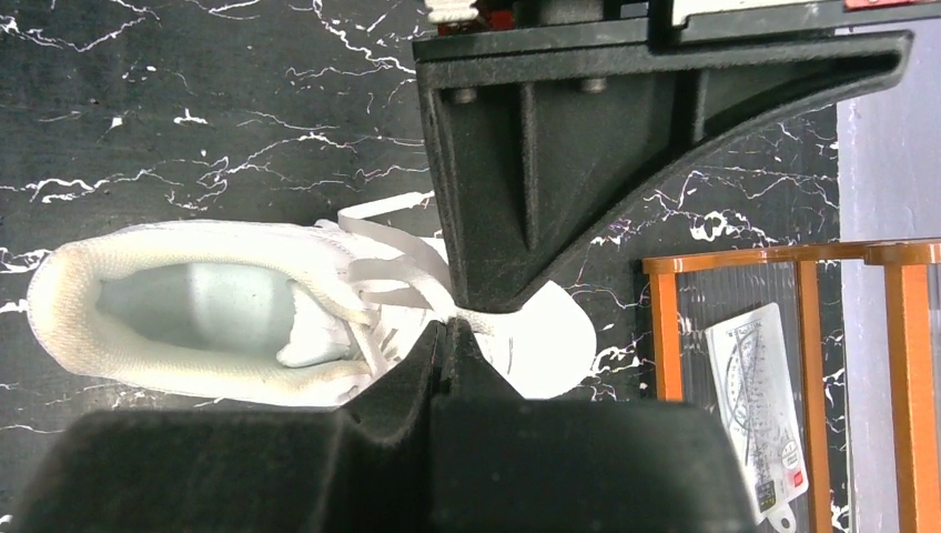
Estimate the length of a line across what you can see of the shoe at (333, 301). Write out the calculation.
Real span ≈ 24.5 cm
Edge pixels: (28, 314), (565, 292)
Span in the image = √((565 − 28)² + (314 − 292)²) = 537 px
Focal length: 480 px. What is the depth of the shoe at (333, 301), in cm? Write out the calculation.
Distance = focal length × real span ÷ span in the image = 480 × 24.5 ÷ 537 = 21.9 cm
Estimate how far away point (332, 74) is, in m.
0.29
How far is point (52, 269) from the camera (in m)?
0.15
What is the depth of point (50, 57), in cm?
24.3
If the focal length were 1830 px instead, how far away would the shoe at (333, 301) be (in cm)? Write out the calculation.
Distance = focal length × real span ÷ span in the image = 1830 × 24.5 ÷ 537 = 83.5 cm
